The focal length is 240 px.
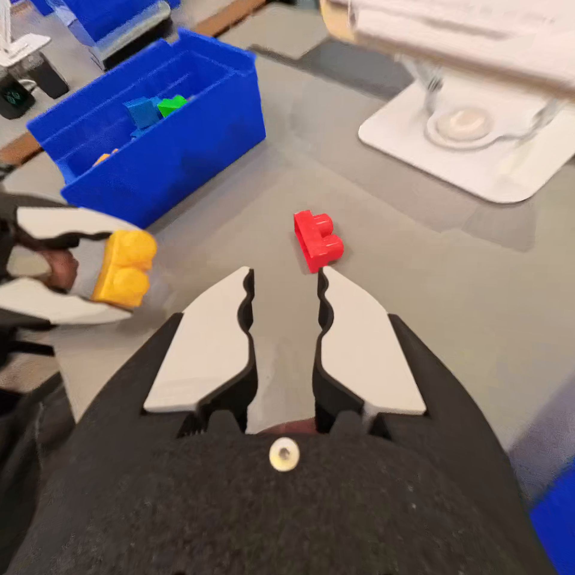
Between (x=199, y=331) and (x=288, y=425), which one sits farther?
(x=288, y=425)

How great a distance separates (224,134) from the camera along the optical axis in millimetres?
337

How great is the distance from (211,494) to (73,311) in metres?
0.233

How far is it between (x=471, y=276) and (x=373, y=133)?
238 millimetres

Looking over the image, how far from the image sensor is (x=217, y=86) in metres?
0.289

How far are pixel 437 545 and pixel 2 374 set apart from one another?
6.283 ft

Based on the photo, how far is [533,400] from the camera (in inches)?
7.28

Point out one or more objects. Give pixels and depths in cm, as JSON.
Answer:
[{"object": "red block", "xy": [317, 241], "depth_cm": 25.0}, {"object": "yellow block", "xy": [124, 269], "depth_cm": 20.3}, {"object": "blue bin", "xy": [161, 168], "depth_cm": 31.0}]

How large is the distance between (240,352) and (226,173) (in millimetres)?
364

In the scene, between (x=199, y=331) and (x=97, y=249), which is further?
(x=97, y=249)

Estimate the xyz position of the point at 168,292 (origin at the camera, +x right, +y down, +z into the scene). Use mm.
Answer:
(-148, 7, 300)

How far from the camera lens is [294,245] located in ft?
0.958

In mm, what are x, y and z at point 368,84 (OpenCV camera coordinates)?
(134, -334, 396)

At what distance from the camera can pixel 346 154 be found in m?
0.339

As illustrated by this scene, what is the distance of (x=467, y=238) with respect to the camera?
0.251m

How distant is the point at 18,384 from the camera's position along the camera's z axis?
3.842 ft

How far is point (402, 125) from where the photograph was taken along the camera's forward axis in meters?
0.335

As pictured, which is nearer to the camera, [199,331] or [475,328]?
[199,331]
